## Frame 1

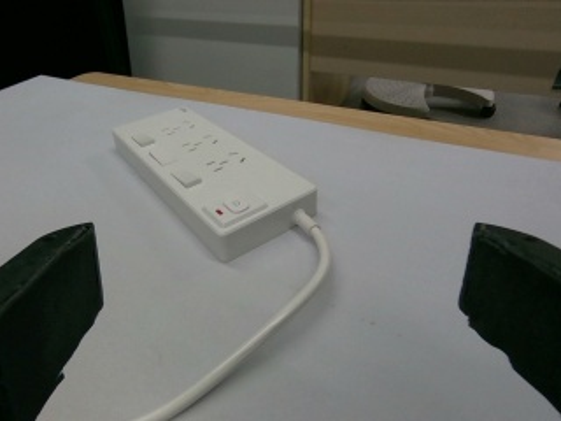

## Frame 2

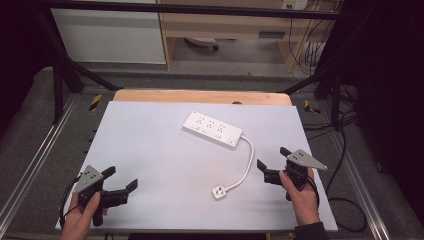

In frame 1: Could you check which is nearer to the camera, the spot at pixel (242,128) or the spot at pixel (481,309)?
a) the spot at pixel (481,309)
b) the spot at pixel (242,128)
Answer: a) the spot at pixel (481,309)
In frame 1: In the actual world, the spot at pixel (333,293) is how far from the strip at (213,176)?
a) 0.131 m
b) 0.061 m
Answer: a) 0.131 m
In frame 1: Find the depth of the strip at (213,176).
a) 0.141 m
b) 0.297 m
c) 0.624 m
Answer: b) 0.297 m
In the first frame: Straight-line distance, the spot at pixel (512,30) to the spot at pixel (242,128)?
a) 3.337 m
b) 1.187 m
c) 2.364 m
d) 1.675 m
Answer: b) 1.187 m
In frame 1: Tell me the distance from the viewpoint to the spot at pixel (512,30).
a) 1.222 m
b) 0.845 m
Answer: a) 1.222 m
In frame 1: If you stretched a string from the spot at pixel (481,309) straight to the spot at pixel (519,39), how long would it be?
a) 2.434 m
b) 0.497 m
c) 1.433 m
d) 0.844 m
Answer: c) 1.433 m
